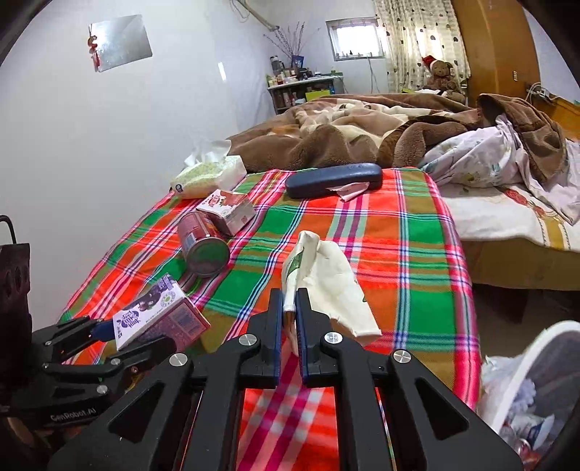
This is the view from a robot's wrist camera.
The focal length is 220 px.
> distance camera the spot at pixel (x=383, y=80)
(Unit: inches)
~68.4 inches
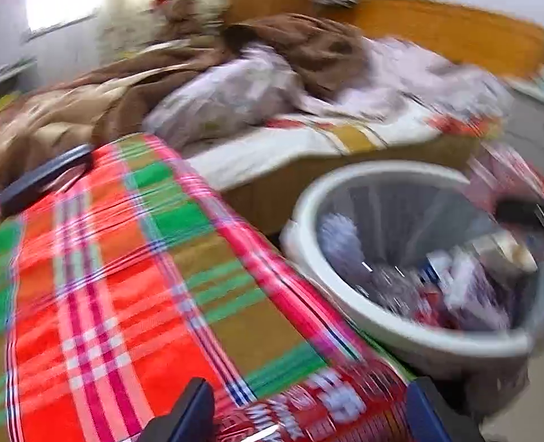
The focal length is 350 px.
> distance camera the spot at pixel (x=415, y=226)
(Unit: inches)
~15.0 inches
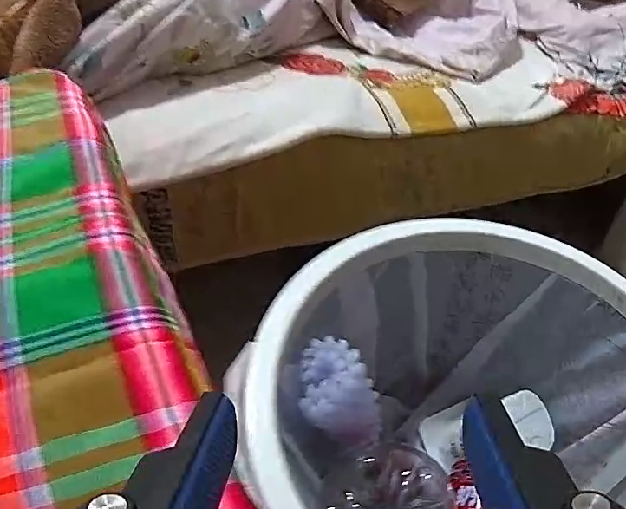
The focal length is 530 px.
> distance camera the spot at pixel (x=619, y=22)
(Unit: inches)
~35.8 inches
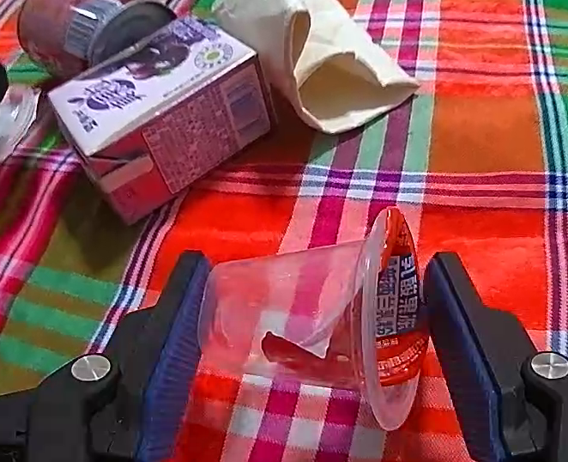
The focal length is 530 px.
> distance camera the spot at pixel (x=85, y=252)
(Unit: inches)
~7.3 inches
